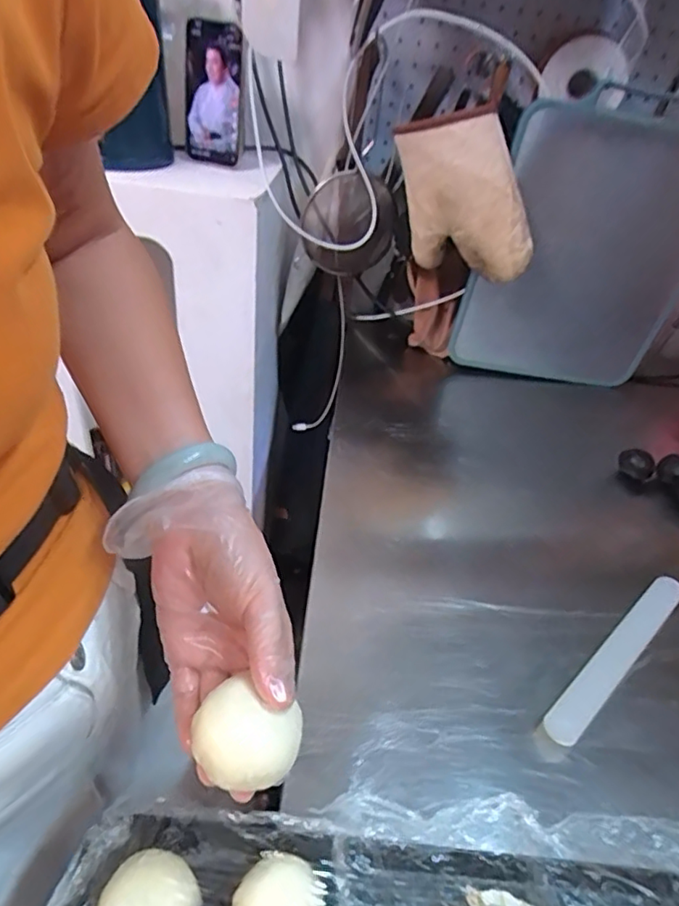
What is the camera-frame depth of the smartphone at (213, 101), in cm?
76.4
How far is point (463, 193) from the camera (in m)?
0.705
